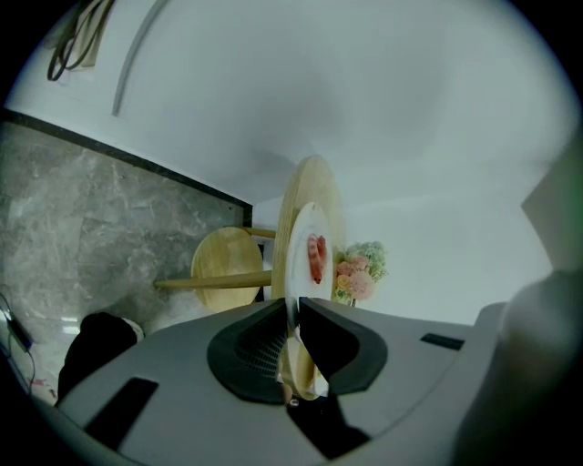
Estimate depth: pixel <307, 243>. Roughly 13.9 cm
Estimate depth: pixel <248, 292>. Roughly 59.8 cm
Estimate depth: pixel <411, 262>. Roughly 56.0 cm
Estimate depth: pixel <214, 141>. Roughly 38.0 cm
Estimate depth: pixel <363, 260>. Roughly 31.8 cm
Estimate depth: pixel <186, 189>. Roughly 61.6 cm
